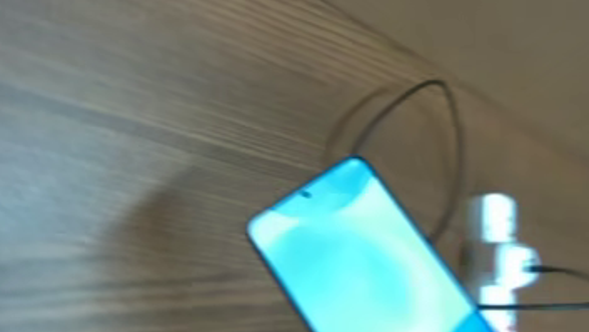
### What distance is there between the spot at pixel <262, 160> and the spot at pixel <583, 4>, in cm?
29.9 centimeters

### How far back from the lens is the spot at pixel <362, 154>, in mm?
524 millimeters

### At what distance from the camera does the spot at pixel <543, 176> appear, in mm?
747 millimeters

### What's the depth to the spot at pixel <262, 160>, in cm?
44.7 centimeters

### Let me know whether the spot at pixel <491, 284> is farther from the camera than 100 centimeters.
no

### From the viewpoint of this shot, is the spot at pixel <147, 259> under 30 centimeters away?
no

